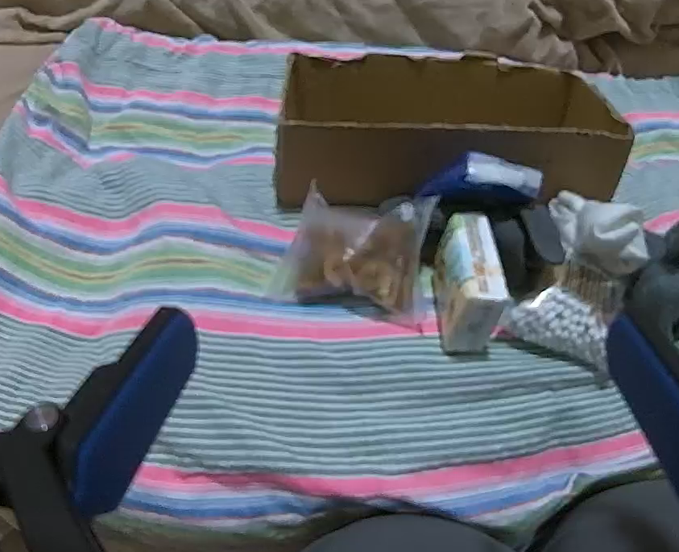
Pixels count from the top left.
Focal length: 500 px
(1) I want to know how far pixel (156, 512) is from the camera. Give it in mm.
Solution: ~219mm
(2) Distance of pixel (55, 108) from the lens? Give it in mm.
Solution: ~384mm
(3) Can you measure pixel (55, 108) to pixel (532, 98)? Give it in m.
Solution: ~0.441m
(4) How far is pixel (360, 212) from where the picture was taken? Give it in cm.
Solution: ~33.8cm
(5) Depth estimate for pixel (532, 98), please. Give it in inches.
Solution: ~15.7in
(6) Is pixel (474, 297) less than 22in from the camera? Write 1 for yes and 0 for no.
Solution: 1
